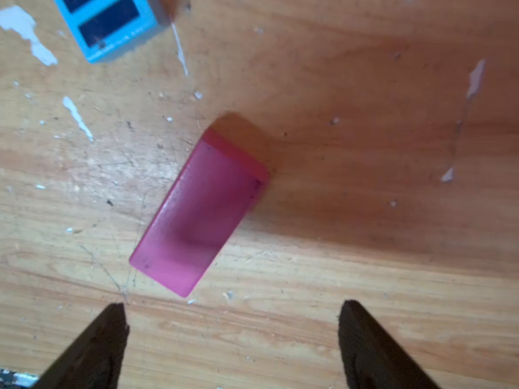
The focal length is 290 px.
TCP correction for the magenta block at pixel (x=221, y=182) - 0.6 cm to the left and 3.2 cm up
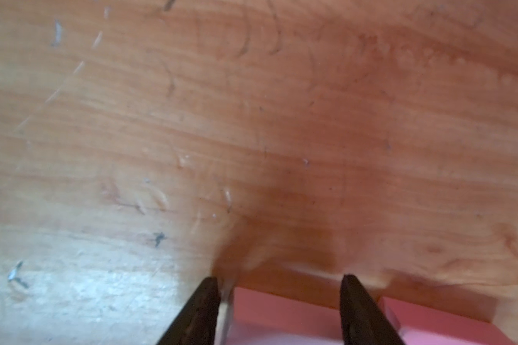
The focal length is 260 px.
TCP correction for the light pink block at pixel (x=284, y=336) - 0.1 cm to the right and 0.5 cm down
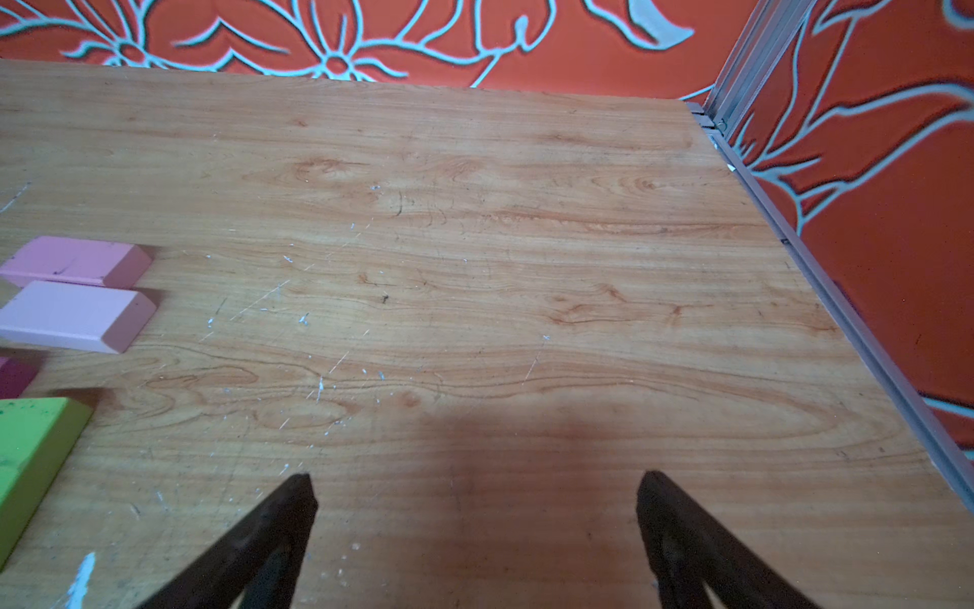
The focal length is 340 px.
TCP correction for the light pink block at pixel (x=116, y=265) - 21.3 cm to the left and 1.5 cm up
